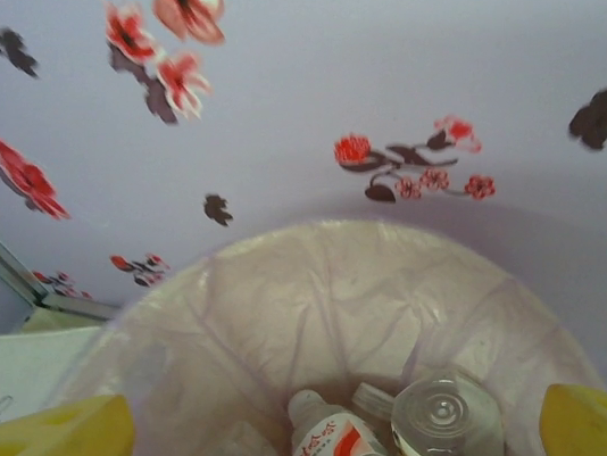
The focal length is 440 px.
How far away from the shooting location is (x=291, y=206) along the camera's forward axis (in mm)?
406

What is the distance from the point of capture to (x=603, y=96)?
9.65 inches

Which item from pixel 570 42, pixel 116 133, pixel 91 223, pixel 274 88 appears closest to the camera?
pixel 570 42

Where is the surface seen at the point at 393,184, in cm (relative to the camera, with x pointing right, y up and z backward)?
(7.1, 3.4, -34.6)

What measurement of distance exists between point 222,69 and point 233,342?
200mm

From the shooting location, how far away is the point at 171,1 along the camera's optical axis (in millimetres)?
309

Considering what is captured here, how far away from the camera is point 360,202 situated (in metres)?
0.372

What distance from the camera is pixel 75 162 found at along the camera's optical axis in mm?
482

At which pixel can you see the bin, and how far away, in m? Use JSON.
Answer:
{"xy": [302, 295], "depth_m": 0.319}

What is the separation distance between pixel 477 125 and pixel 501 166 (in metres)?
0.036

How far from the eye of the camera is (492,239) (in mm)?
346

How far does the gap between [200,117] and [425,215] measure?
0.662 feet

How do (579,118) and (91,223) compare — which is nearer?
(579,118)

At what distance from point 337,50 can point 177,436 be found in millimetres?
279

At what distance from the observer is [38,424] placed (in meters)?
0.078

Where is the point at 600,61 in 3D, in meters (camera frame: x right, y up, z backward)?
(0.163, 0.091, -0.234)

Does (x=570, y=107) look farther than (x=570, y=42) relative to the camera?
Yes

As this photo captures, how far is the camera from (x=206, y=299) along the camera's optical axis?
0.947ft
